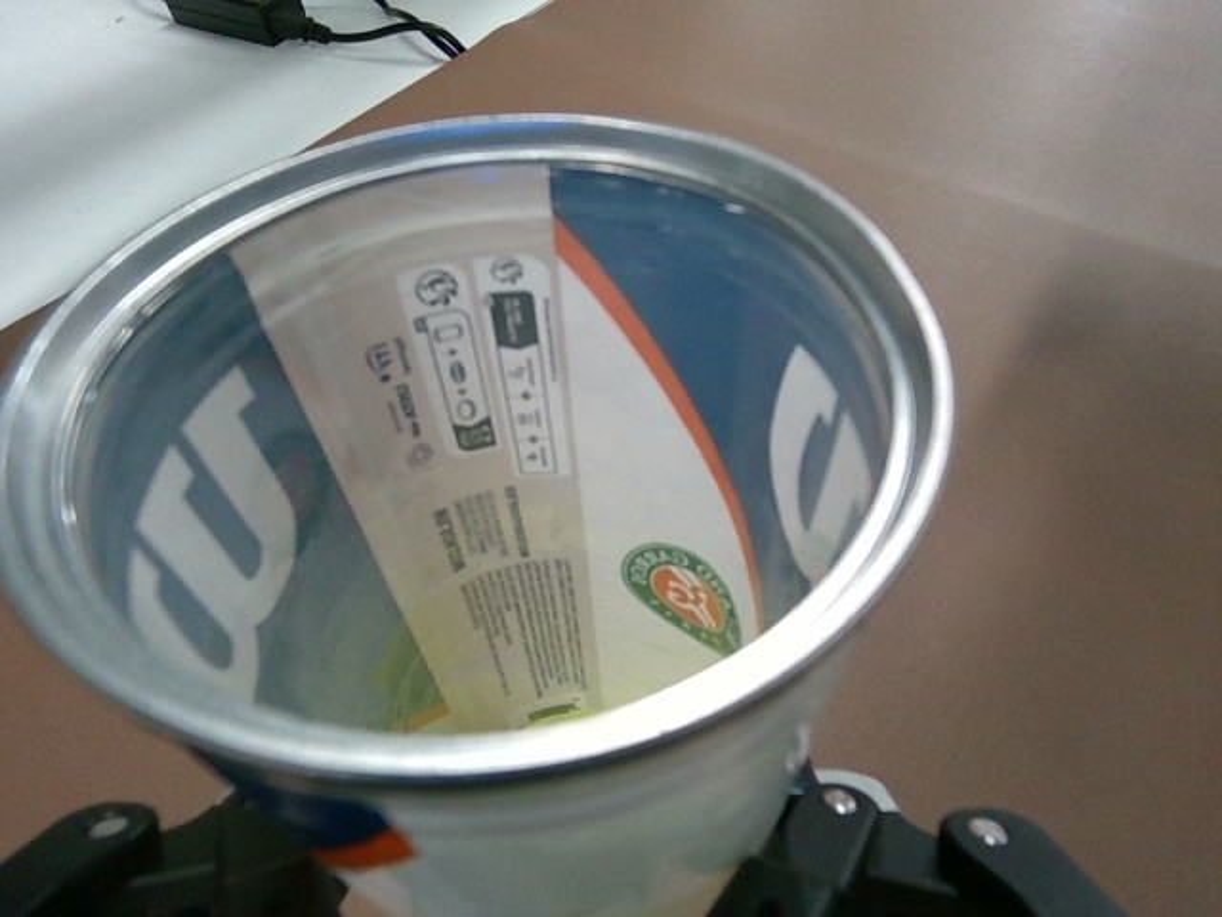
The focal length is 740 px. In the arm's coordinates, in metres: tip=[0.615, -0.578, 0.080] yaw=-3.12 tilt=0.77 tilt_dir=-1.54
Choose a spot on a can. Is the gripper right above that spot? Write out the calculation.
Can: at (480, 480)
Spot straight below the gripper: (589, 829)
Gap right in the image ~ -0.018 m
Gap up in the image ~ 0.046 m
Image right, in the arm's axes = (cos(yaw), sin(yaw)) = (cos(-3.12), sin(-3.12)) = (-1.000, -0.022)
Image up, in the arm's axes = (-sin(yaw), cos(yaw)) = (0.022, -1.000)
Move = gap right * image right + gap up * image up = -0.018 * (-1.000, -0.022) + 0.046 * (0.022, -1.000) = (0.019, -0.046) m
Goal = tip + move = (0.615, -0.578) + (0.019, -0.046) = (0.634, -0.624) m
Length of the move = sqrt(0.019**2 + (-0.046)**2) = 0.050 m
Lined up (within 0.02 m)? 0.050 >= 0.02, so no
